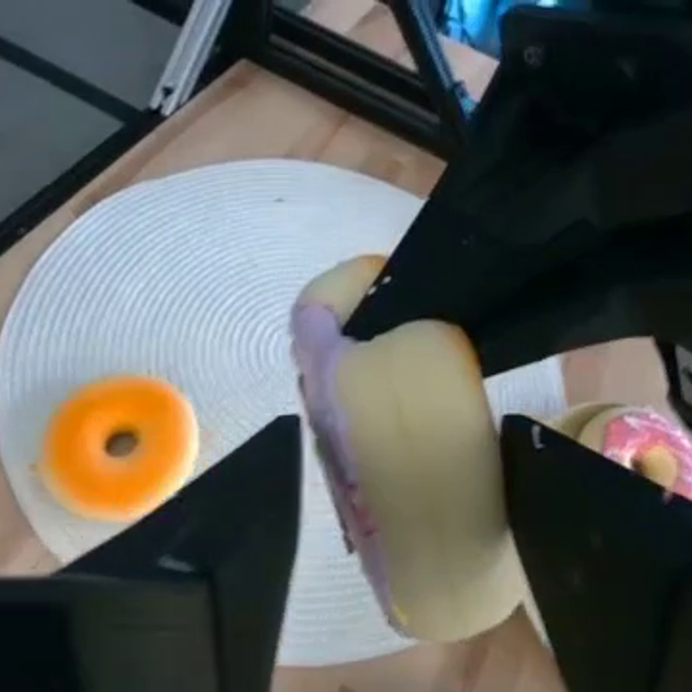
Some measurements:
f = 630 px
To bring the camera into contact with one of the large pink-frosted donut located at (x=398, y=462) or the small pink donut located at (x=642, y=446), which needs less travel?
the large pink-frosted donut
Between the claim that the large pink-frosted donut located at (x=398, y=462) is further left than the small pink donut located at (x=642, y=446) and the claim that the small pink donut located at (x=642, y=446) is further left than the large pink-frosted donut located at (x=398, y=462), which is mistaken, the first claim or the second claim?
the second claim
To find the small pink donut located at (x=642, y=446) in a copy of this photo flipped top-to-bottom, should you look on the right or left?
right
